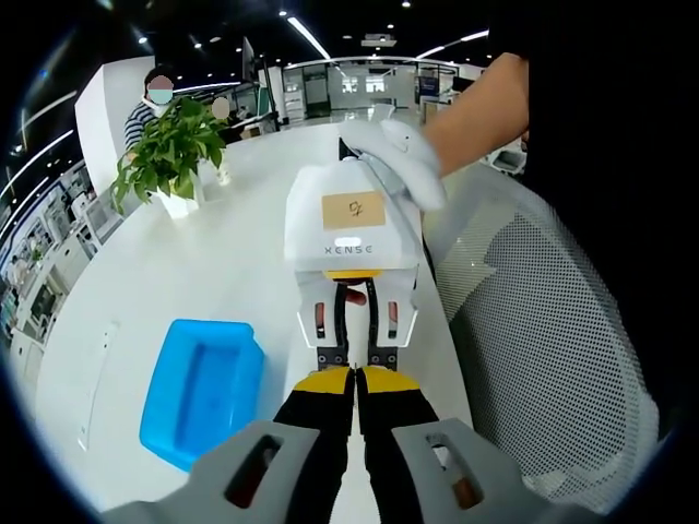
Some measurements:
From where the picture was taken, the surface at (529,254) is about 19.3 cm away.
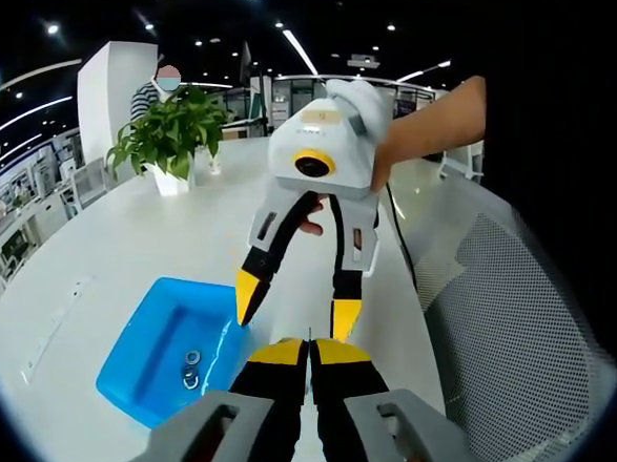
From where the picture was taken, the surface at (407,92) is about 478.4 cm away.
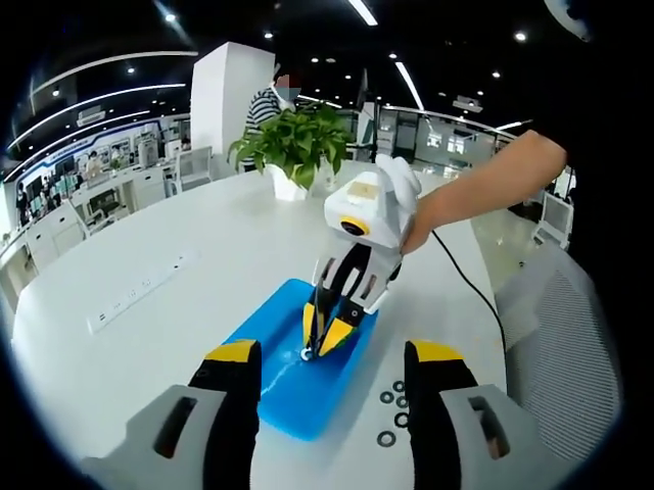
From where the picture was taken, the surface at (366,396) is about 18.9 cm away.
